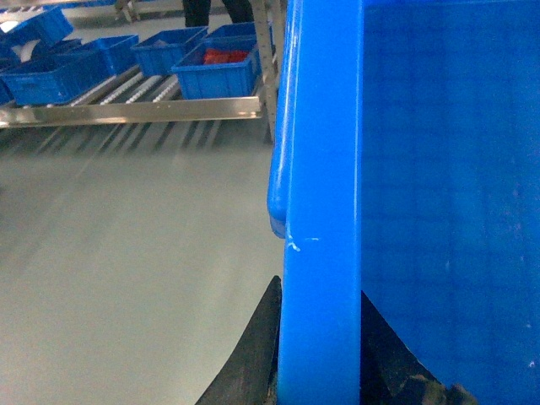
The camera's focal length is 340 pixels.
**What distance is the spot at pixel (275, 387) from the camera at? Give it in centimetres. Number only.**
6.7

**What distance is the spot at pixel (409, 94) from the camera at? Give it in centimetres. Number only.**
24.3

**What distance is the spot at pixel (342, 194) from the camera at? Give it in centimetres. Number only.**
6.9

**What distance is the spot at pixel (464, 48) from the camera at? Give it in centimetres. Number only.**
24.1

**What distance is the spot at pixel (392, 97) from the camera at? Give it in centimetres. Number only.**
24.4

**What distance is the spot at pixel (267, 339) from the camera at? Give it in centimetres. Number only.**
7.3

